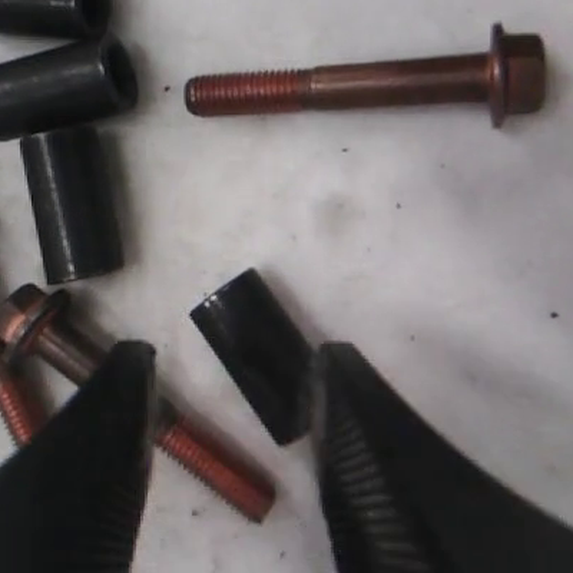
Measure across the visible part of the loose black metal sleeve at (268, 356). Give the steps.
Actual size ≈ 1.7 cm
Opposite edges: (234, 380), (302, 334)
Apparent size = √((302 − 234)² + (380 − 334)²) = 82 px
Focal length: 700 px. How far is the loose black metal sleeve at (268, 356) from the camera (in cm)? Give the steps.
Depth = focal length × actual size / apparent size = 700 × 1.7 / 82 = 14.5 cm
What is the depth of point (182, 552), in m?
0.167
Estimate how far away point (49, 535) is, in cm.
6.4
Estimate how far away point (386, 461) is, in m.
0.080
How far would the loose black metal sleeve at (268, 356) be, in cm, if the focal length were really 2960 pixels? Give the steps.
Depth = focal length × actual size / apparent size = 2960 × 1.7 / 82 = 61.4 cm
